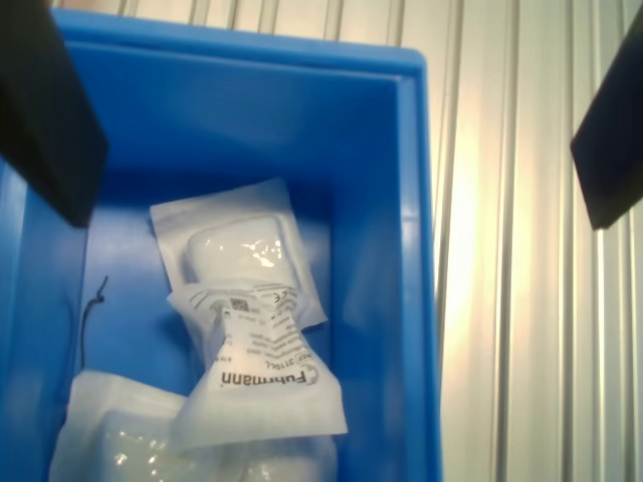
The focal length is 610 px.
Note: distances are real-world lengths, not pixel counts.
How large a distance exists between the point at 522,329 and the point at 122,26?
0.266 meters

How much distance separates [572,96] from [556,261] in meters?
0.115

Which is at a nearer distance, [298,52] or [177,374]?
[298,52]

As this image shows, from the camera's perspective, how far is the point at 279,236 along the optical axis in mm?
313

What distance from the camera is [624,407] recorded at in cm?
35.8

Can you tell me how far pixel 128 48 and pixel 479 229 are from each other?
229 millimetres

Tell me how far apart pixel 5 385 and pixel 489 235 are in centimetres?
27.0

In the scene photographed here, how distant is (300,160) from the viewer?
1.023 ft

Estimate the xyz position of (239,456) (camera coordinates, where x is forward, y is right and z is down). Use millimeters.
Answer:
(258, -34, 93)

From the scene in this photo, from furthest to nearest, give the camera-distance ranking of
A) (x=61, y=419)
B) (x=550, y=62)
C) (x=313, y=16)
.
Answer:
(x=550, y=62)
(x=313, y=16)
(x=61, y=419)

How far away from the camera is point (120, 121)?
0.268 m

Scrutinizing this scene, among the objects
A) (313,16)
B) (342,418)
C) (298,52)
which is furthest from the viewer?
(313,16)

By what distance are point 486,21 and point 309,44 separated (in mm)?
222

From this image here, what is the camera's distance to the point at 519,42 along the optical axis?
40.8 centimetres

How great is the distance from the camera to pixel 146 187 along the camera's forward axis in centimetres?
32.8

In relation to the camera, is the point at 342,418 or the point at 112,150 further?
the point at 112,150

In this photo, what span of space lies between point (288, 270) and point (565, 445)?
18.5 cm

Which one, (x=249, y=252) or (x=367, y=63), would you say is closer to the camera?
(x=367, y=63)

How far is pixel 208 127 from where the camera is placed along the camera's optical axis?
0.275m

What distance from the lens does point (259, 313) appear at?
0.902ft

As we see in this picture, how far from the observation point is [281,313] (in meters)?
0.282

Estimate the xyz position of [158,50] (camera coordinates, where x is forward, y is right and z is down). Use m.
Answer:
(0.222, -0.059, -0.066)

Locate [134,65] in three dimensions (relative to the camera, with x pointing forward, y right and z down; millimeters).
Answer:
(228, -69, -62)
